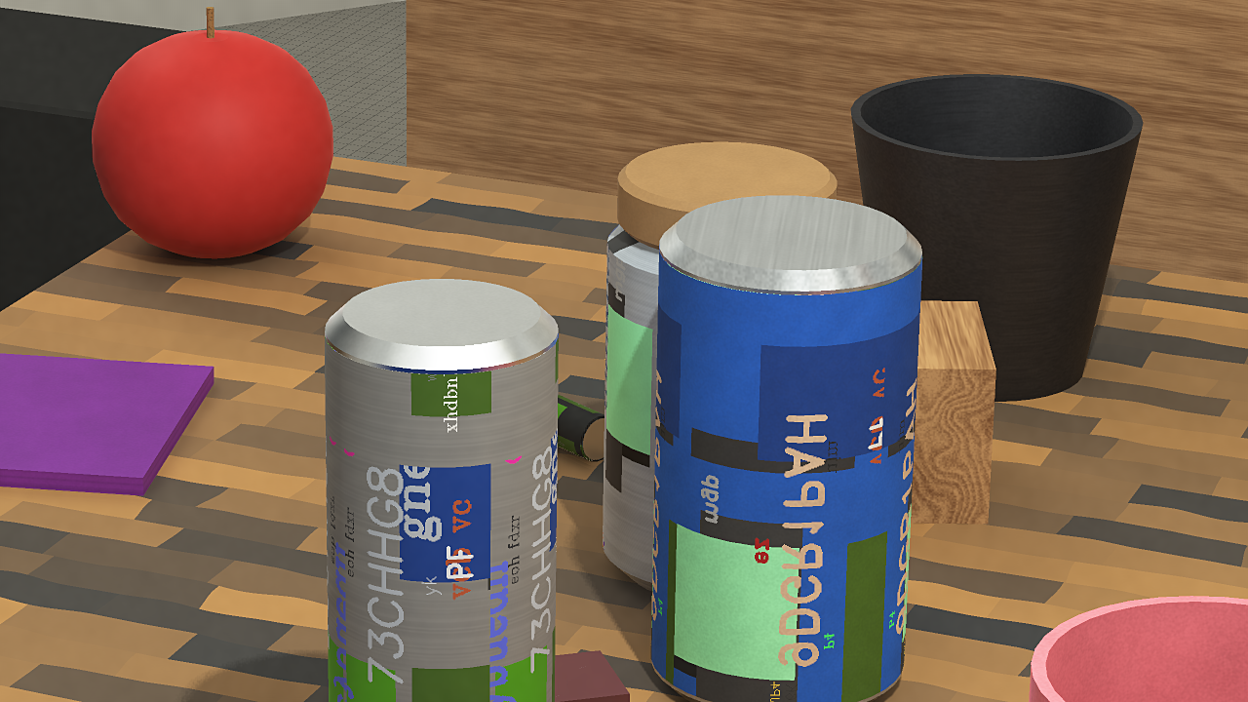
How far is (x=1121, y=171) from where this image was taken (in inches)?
47.16

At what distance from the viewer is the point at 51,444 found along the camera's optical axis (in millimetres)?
1156

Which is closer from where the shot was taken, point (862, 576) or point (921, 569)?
point (862, 576)

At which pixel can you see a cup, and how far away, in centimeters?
(1005, 208), 118.2 centimeters

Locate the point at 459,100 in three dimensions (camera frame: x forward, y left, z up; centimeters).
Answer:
(158.2, 6.6, 10.0)

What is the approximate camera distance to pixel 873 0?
1503mm

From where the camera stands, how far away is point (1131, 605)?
85.0cm

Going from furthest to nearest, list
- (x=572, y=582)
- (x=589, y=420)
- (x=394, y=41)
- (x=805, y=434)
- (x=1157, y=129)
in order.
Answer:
(x=394, y=41)
(x=1157, y=129)
(x=589, y=420)
(x=572, y=582)
(x=805, y=434)

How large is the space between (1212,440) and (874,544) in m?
0.230

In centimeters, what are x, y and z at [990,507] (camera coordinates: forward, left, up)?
(113.7, -10.6, -4.5)

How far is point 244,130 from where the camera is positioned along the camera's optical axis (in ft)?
4.222

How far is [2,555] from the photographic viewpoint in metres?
1.093

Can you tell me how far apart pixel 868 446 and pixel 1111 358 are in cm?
29.1

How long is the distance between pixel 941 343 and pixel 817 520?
16.0 centimetres

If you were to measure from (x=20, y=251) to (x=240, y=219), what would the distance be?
1744mm

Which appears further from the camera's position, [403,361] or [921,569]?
[921,569]

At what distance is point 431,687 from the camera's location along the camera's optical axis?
89.7cm

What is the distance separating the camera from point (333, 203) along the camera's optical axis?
4.544ft
